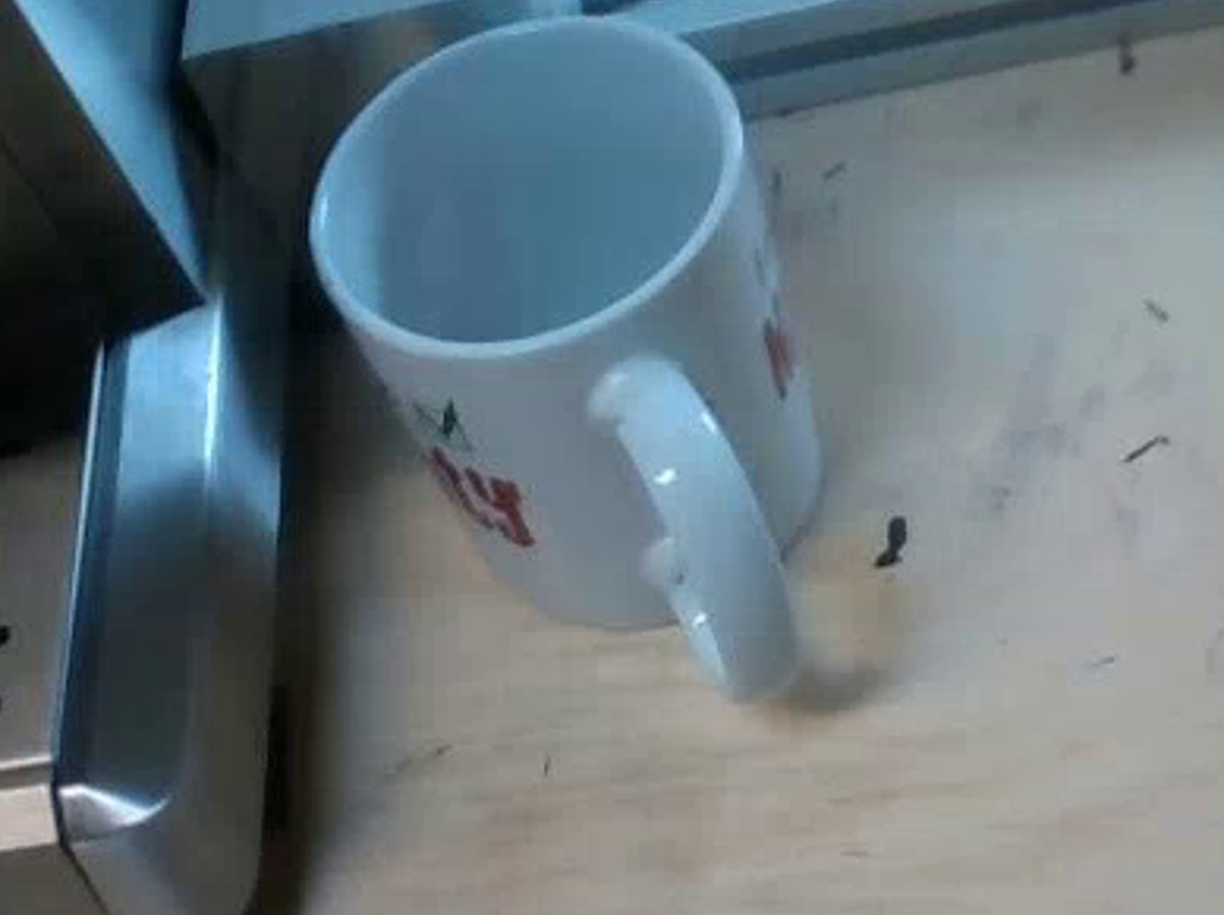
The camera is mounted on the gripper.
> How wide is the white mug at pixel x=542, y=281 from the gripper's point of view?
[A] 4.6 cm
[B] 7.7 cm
B
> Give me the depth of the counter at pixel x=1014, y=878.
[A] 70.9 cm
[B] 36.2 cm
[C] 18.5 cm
B
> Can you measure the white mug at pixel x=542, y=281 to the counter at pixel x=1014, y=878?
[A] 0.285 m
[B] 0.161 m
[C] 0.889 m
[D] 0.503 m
B
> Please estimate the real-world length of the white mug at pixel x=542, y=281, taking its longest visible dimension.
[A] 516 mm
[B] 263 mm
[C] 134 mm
C
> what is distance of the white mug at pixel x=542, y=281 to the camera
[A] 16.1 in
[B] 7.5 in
A
